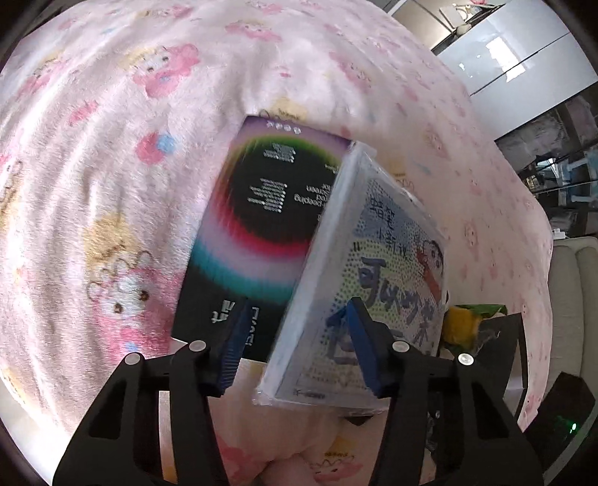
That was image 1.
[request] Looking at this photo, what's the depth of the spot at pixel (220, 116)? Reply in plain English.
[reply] Roughly 16.3 cm.
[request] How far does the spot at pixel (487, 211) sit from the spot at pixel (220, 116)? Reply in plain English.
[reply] Roughly 59.4 cm.
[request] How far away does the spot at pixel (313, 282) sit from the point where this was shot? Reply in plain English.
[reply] Estimated at 11.6 cm.
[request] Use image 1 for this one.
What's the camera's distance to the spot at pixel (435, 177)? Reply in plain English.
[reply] Estimated at 31.9 cm.
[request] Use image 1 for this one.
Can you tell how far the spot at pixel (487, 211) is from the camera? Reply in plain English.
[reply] Estimated at 42.1 cm.
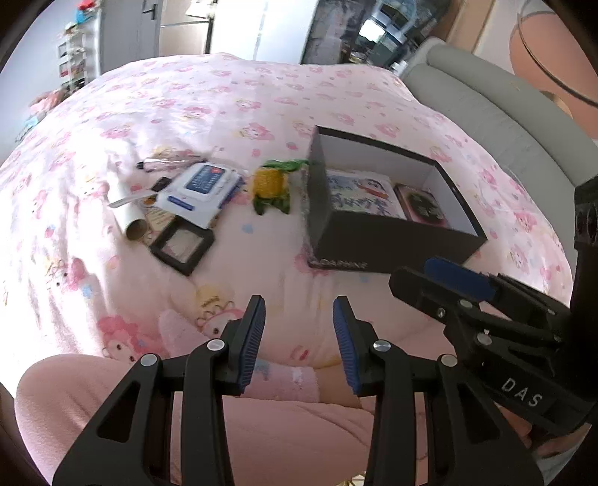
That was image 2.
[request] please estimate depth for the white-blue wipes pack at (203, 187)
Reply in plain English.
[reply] The camera is 32.0 cm from the white-blue wipes pack at (203, 187).
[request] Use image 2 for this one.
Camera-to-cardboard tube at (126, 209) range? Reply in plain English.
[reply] Looks like 25.6 cm.
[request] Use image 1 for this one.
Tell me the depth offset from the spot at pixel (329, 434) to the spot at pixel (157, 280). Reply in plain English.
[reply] Looks like -2.6 cm.
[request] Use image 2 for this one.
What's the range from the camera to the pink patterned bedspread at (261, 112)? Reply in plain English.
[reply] 55.6 cm, roughly.
